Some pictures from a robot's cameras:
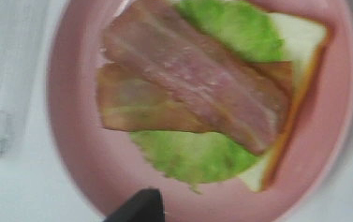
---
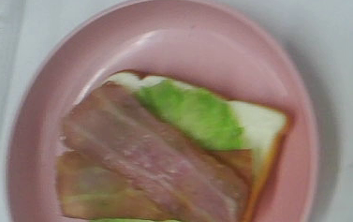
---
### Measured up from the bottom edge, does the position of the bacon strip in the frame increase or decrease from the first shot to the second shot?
decrease

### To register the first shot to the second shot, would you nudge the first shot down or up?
down

